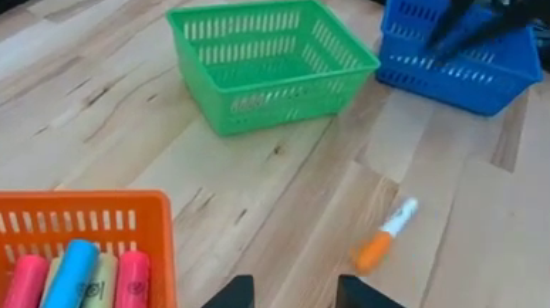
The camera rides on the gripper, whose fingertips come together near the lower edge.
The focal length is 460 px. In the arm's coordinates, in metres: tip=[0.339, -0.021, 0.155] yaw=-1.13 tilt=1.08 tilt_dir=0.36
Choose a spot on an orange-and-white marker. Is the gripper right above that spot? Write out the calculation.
Orange-and-white marker: pixel (368, 257)
Spot straight below the gripper: below the image
Error right in the image ≈ 0.090 m
Error up in the image ≈ 0.133 m
Image right, in the arm's axes = (cos(yaw), sin(yaw)) = (cos(-1.13), sin(-1.13)) = (0.427, -0.904)
Image up, in the arm's axes = (-sin(yaw), cos(yaw)) = (0.904, 0.427)
Move = error right × image right + error up × image up = 0.090 × (0.427, -0.904) + 0.133 × (0.904, 0.427) = (0.159, -0.025) m
New position = tip + move = (0.339, -0.021) + (0.159, -0.025) = (0.498, -0.046) m
Distance to move = √(0.159² + (-0.025)²) = 0.161 m
Lined up (within 0.02 m)? 0.161 ≥ 0.02, so no
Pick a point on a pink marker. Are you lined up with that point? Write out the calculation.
Pink marker: pixel (30, 271)
Spot straight below the gripper: below the image
Error right in the image ≈ -0.119 m
Error up in the image ≈ 0.090 m
Image right, in the arm's axes = (cos(yaw), sin(yaw)) = (cos(-1.13), sin(-1.13)) = (0.427, -0.904)
Image up, in the arm's axes = (-sin(yaw), cos(yaw)) = (0.904, 0.427)
Move = error right × image right + error up × image up = -0.119 × (0.427, -0.904) + 0.090 × (0.904, 0.427) = (0.031, 0.146) m
New position = tip + move = (0.339, -0.021) + (0.031, 0.146) = (0.370, 0.125) m
Distance to move = √(0.031² + 0.146²) = 0.149 m
Lined up (within 0.02 m)? 0.149 ≥ 0.02, so no
